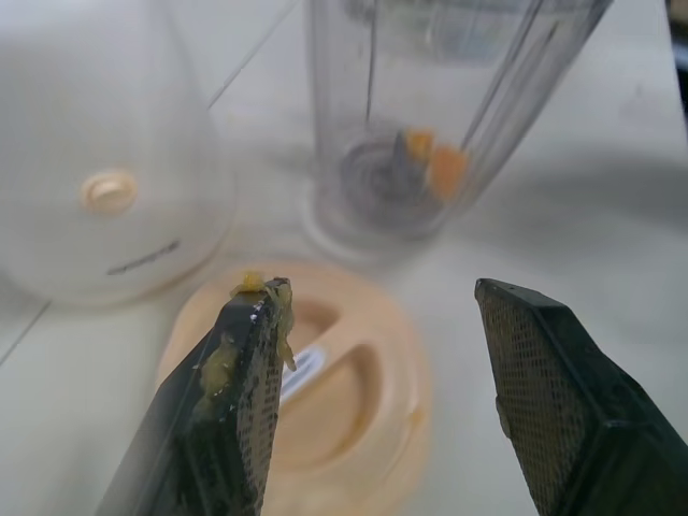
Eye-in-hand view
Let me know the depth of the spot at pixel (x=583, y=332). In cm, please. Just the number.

6.9

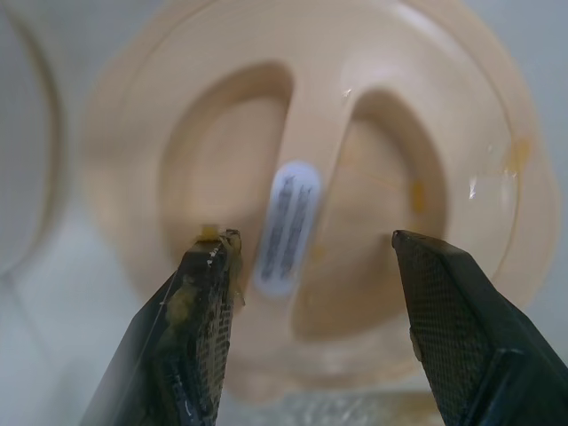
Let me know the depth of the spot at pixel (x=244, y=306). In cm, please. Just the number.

9.9

